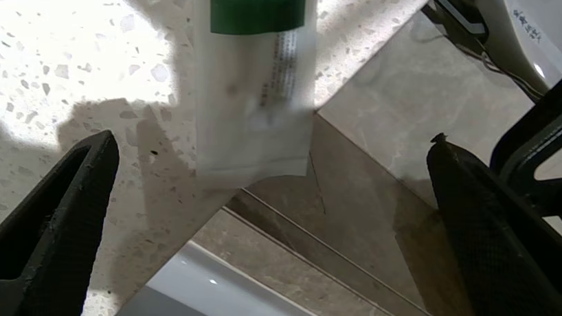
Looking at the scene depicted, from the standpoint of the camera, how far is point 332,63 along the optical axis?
0.487 feet

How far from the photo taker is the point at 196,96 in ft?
0.486

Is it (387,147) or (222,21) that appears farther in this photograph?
(387,147)

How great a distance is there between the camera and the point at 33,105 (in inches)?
5.65

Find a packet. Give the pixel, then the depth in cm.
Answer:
(253, 79), 13.7 cm

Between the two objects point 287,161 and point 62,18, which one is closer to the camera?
point 62,18

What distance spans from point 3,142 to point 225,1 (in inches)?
3.74

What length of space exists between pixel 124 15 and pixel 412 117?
115.2cm

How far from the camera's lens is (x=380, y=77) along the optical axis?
1141mm

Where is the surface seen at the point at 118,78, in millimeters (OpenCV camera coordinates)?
(-52, -26, 142)

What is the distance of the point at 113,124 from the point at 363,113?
3.545 ft

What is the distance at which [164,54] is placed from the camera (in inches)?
5.49

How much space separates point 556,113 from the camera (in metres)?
0.197

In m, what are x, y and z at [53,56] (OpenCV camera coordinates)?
(-0.071, -0.032, 0.136)

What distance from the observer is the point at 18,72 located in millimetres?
137

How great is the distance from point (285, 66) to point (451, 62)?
1106mm

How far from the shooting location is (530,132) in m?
0.203

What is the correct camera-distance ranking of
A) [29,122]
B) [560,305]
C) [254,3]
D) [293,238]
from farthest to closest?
[293,238], [29,122], [254,3], [560,305]
